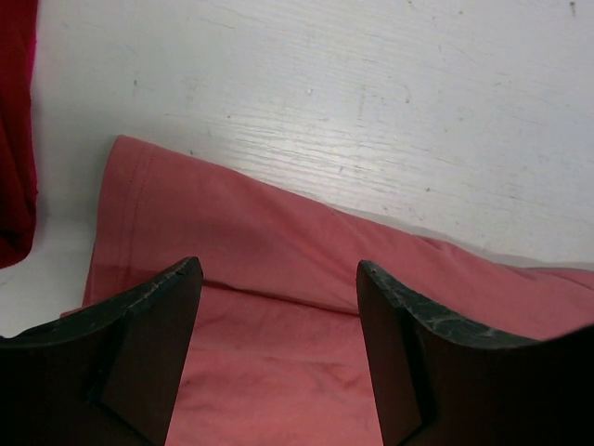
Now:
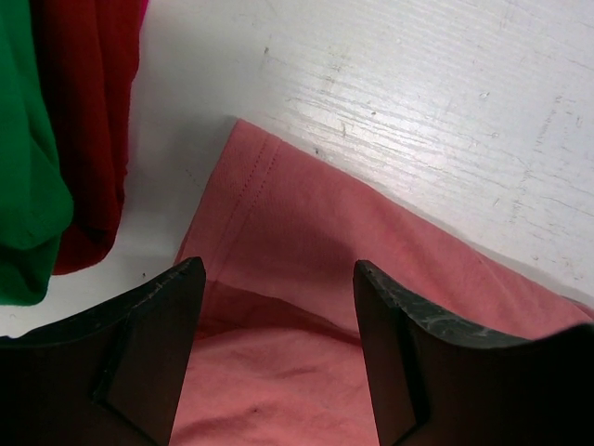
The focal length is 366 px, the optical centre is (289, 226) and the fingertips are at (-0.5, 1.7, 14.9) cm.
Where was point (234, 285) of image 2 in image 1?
[143, 268]
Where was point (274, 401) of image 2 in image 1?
[203, 371]
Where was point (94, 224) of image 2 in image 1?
[8, 227]
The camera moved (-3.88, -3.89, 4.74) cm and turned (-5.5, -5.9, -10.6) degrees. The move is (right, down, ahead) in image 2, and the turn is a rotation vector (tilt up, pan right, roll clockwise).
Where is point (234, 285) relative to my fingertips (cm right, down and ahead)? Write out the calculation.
In image 1: (143, 268)
Lens distortion: small
Corrected for the turn = (143, 268) rotated by (5.5, 5.9, 10.6) degrees = (183, 209)
Disparity in y = 209 - 285 = -76 px
Pixels from centre = 209 - 226 = -17 px
Depth = (focal length * move down - pixels from centre * move ahead) / disparity = (366 * (-3.89) - (-17) * 4.74) / (-76) = (-1423.74 - (-80.58)) / (-76) = -1343.16 / (-76) = 17.7 cm
Right of the camera = (x - centre x) * depth / focal length = (234 - 289) * 17.7 / 366 = -2.7 cm
Down from the camera = (y - centre y) * depth / focal length = (285 - 226) * 17.7 / 366 = 2.9 cm
Offset = (right, down, depth) - fingertips = (-2.7, 2.9, 17.7) - (-0.5, 1.7, 14.9) = (-2.2, 1.2, 2.8) cm
If I closed now, would that point be between the fingertips? no
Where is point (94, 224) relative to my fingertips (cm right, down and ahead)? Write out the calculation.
In image 1: (8, 227)
Lens distortion: small
Corrected for the turn = (8, 227) rotated by (5.5, 5.9, 10.6) degrees = (68, 148)
Disparity in y = 148 - 224 = -76 px
Pixels from centre = 148 - 226 = -78 px
Depth = (focal length * move down - pixels from centre * move ahead) / disparity = (366 * (-3.89) - (-78) * 4.74) / (-76) = (-1423.74 - (-369.72)) / (-76) = -1054.02 / (-76) = 13.9 cm
Right of the camera ~ -7.6 cm
Down from the camera ~ -0.1 cm
Offset = (right, down, depth) - fingertips = (-7.6, -0.1, 13.9) - (-0.5, 1.7, 14.9) = (-7.1, -1.8, -1.0) cm
If I closed now, would that point be between the fingertips? no
